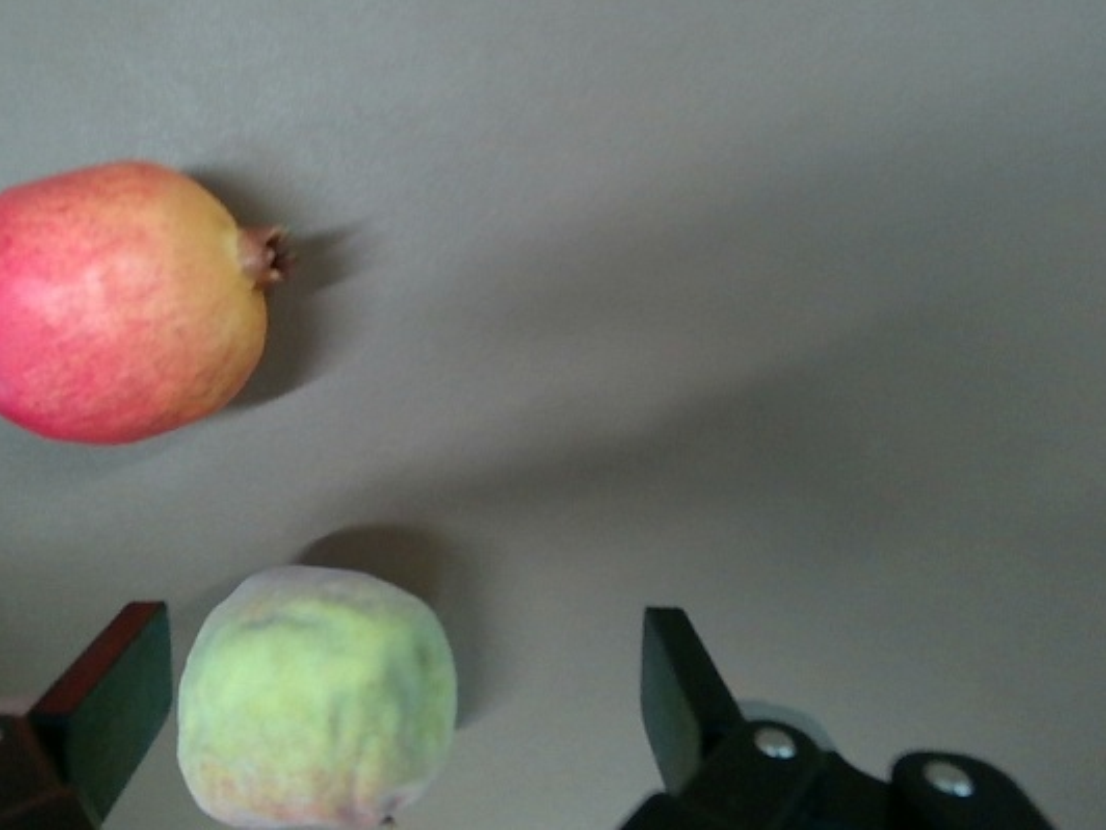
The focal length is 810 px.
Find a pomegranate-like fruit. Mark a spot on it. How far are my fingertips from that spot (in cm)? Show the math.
Where the fingertips would meet: pixel (413, 627), depth ~ 16.4 cm
Pomegranate-like fruit: pixel (109, 308), depth ~ 18.1 cm
Forward = object depth - fingertip depth = 18.1 - 16.4 = 1.7 cm
Right of the fingertips ~ -7.0 cm
Down from the fingertips ~ -6.5 cm
Total distance = sqrt(forward**2 + right**2 + down**2) = sqrt(1.7**2 + (-7.0)**2 + (-6.5)**2) = 9.7 cm
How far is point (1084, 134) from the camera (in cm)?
23.3
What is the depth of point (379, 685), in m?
0.191
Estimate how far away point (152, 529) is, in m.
0.265
